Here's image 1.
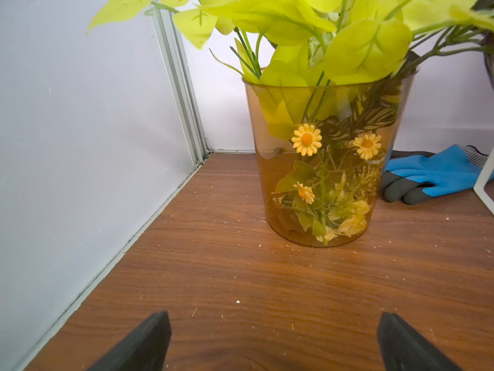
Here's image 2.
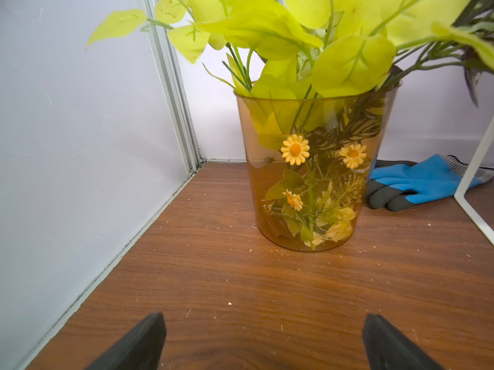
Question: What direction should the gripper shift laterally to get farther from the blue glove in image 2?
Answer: left

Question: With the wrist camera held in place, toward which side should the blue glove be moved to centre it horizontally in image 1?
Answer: left

